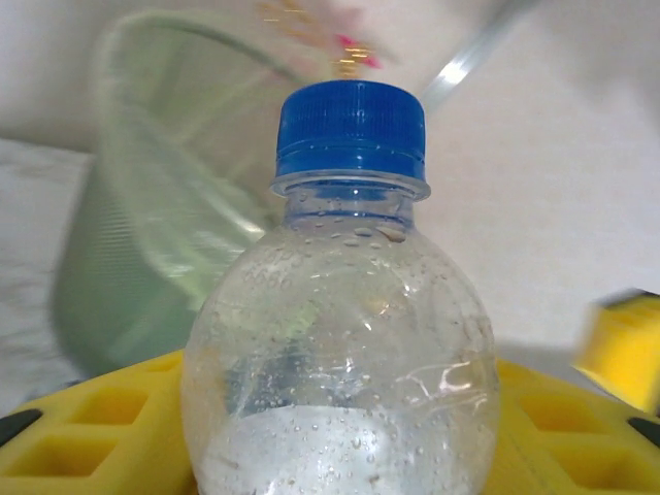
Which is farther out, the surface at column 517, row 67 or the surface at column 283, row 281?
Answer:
The surface at column 517, row 67, by depth.
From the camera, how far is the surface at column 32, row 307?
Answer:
Around 15.4 in.
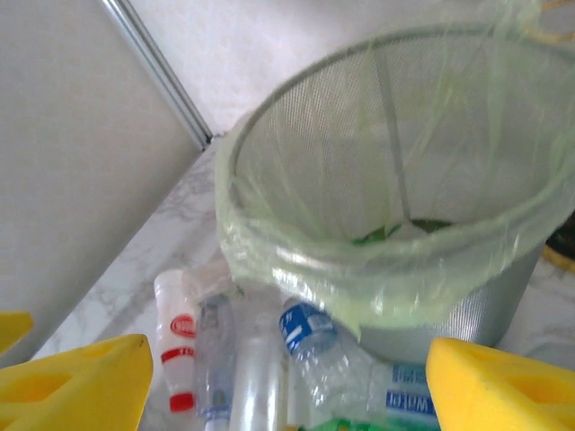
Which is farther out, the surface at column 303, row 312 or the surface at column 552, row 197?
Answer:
The surface at column 303, row 312, by depth.
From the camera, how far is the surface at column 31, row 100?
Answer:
Around 24.9 in.
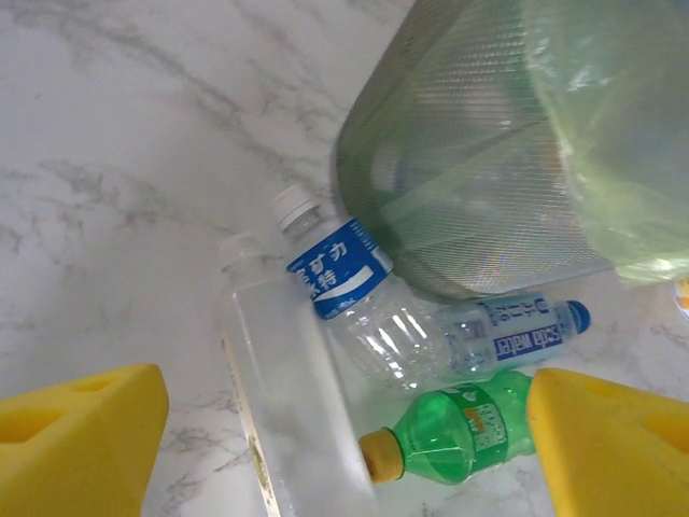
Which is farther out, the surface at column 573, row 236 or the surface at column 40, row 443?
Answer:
The surface at column 573, row 236, by depth.
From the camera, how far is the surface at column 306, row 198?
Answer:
Around 11.6 in.
